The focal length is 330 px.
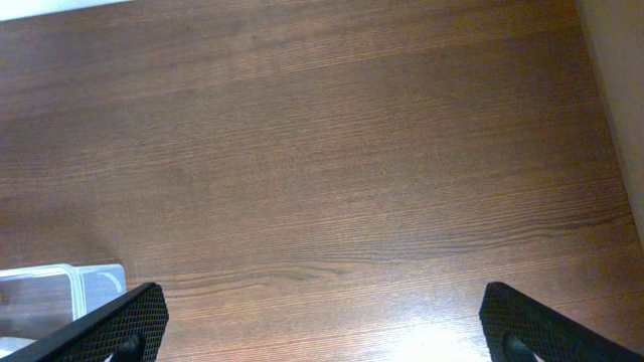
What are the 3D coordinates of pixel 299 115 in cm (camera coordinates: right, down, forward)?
(-2.7, -8.8, 44.2)

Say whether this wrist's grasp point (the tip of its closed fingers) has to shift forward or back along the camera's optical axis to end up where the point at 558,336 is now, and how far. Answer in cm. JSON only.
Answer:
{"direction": "back", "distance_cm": 3.1}

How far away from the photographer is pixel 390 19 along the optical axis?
1.509ft

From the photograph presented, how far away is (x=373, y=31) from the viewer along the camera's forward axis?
45.8 centimetres

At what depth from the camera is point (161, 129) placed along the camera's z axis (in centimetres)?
44.3

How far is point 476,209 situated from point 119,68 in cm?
52.4

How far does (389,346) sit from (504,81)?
0.38 m

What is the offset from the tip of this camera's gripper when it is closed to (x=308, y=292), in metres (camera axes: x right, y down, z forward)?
(-0.013, 0.106, 0.316)

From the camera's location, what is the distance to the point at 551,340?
0.07 m

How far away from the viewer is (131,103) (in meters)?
0.45

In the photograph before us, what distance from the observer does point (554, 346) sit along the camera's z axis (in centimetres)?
6.5

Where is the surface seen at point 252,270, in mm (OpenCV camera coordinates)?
(-85, 116, 415)

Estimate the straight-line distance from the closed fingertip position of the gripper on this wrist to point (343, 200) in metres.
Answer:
0.33

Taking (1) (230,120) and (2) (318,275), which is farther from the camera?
(1) (230,120)

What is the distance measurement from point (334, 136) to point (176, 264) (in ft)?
0.87

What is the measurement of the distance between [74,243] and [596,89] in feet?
2.39

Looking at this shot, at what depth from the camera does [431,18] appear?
1.507 ft

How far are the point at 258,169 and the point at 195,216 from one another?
102mm

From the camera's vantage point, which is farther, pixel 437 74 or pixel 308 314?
pixel 437 74

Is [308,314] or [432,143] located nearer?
[308,314]

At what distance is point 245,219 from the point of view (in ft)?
1.39

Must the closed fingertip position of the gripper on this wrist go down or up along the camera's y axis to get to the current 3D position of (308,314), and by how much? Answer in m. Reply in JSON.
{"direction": "down", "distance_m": 0.133}

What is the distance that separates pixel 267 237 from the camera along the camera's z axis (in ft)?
1.38

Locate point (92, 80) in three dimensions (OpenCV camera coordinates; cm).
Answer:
(-31.9, -13.9, 45.4)

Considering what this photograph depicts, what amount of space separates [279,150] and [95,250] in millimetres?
274
